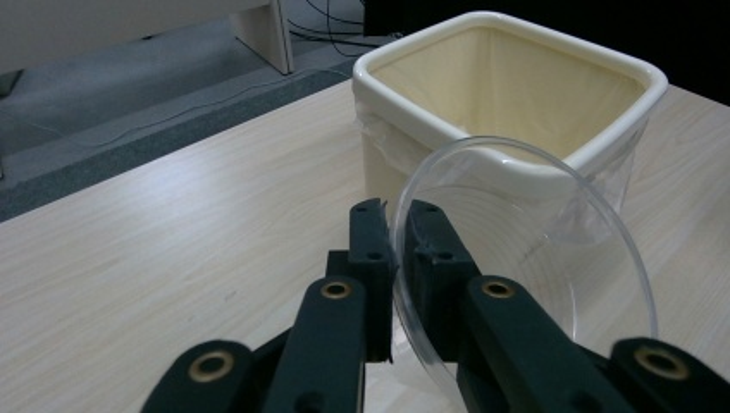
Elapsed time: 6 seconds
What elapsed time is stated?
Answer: The stated elapsed time is 6 seconds.
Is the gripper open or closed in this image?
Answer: The gripper is closed on the thin wall of a clear plastic object.
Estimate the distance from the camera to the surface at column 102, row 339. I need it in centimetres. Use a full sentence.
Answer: From the viewpoint of this photo, the surface at column 102, row 339 is 27.5 cm away.
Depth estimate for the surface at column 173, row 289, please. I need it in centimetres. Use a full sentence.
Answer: The surface at column 173, row 289 has a depth from the camera of 30.3 cm.
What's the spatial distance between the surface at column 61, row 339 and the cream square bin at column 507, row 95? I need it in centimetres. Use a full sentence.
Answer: Measured point to point, the surface at column 61, row 339 and the cream square bin at column 507, row 95 are 40.7 cm apart.
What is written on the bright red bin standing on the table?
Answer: The bin is cream, not red, and no writing is visible on it.
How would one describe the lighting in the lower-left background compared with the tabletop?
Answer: Dimmer than the tabletop
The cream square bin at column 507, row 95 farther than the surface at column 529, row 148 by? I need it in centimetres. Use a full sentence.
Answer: Compared with the surface at column 529, row 148, the cream square bin at column 507, row 95 is farther from the lens by 16.9 cm.
